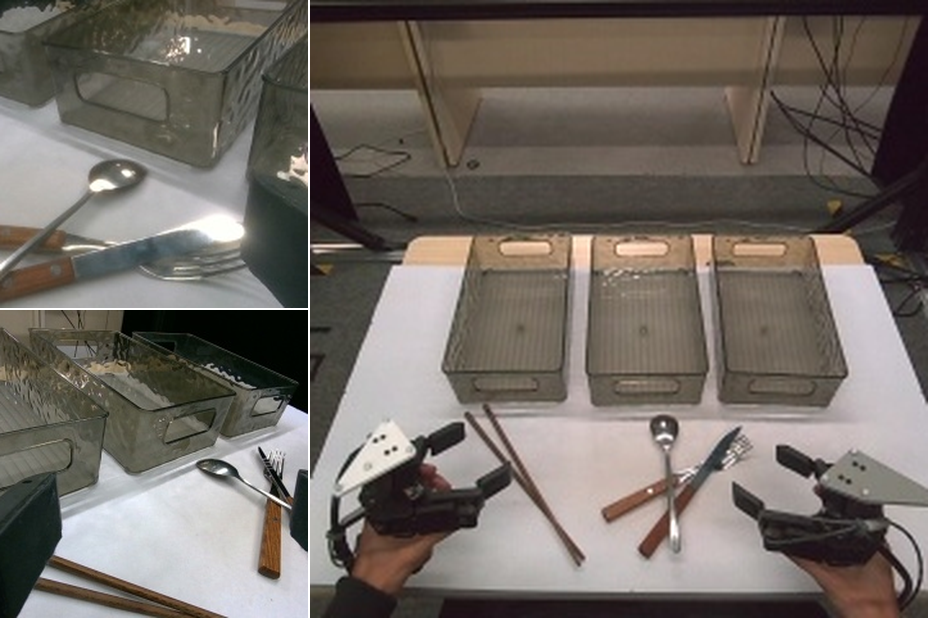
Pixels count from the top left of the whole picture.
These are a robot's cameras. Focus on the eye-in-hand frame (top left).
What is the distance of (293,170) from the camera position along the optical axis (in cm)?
23.8

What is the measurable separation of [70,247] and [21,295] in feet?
0.131

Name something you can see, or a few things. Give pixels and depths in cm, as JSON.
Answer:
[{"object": "spoon", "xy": [110, 173], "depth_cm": 27.4}]

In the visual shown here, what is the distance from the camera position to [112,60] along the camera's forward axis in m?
0.261

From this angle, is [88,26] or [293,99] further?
[88,26]

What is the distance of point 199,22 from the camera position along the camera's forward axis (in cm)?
49.8

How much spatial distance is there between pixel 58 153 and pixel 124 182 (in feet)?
0.224

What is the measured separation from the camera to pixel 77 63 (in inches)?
11.05

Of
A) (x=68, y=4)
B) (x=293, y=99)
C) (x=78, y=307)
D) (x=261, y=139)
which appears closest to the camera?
(x=78, y=307)

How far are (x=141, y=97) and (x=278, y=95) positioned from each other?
0.320 ft

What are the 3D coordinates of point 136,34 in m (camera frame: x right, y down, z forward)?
(-0.021, -0.132, 0.415)

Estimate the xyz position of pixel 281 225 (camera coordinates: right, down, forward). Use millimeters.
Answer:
(28, 16, 87)

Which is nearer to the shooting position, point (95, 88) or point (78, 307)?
point (78, 307)

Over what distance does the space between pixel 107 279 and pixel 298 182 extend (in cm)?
12.9

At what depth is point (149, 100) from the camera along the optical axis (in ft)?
0.915

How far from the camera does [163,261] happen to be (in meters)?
0.210

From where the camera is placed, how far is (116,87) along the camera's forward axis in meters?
0.281

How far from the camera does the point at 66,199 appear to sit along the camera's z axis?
0.256 m
